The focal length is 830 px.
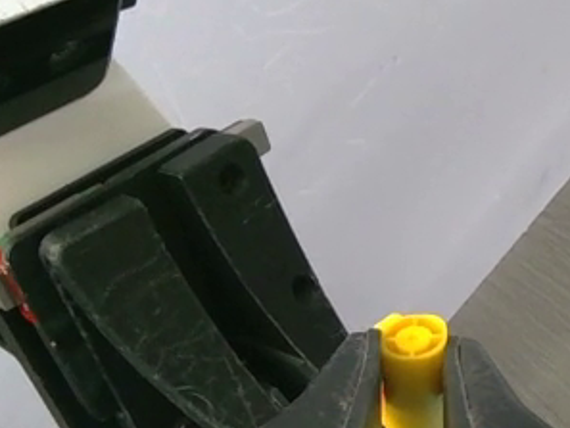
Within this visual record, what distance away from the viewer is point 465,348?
0.133 metres

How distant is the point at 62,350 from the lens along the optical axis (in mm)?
197

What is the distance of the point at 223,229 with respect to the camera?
0.200 meters

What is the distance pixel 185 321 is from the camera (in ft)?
0.624

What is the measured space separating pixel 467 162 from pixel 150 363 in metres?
0.590

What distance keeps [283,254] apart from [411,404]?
73 mm

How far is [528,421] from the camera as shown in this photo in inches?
3.78

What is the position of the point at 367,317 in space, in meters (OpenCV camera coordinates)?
(0.077, 0.095, 0.759)

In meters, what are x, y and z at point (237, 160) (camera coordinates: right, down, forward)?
(-0.011, -0.013, 0.204)

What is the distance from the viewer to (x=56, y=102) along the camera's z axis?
0.204 m

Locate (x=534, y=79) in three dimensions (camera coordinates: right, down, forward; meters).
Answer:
(0.225, -0.121, 0.729)

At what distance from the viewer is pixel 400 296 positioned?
2.484ft

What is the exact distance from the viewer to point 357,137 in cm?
71.4

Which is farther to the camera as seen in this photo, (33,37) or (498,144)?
(498,144)

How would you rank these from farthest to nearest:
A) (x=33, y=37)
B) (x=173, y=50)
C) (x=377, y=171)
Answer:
1. (x=377, y=171)
2. (x=173, y=50)
3. (x=33, y=37)

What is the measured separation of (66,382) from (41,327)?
2.1cm

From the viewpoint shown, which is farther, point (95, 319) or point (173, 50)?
point (173, 50)

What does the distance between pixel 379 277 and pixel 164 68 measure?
257 mm

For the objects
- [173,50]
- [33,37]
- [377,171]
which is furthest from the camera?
[377,171]

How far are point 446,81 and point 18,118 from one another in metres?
0.562

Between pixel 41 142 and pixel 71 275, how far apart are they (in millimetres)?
38

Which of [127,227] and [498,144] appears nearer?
[127,227]

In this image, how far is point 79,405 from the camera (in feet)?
0.699
